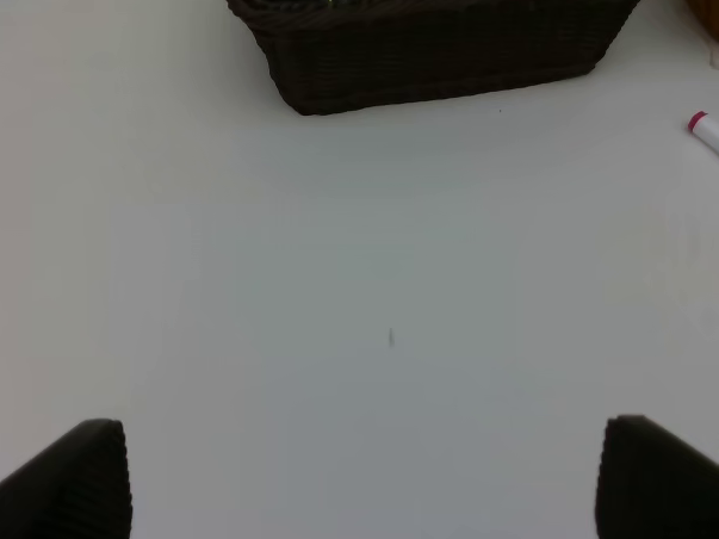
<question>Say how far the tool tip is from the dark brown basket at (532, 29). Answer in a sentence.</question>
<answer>The gap between the jaw tips and the dark brown basket at (532, 29) is about 430 millimeters.</answer>
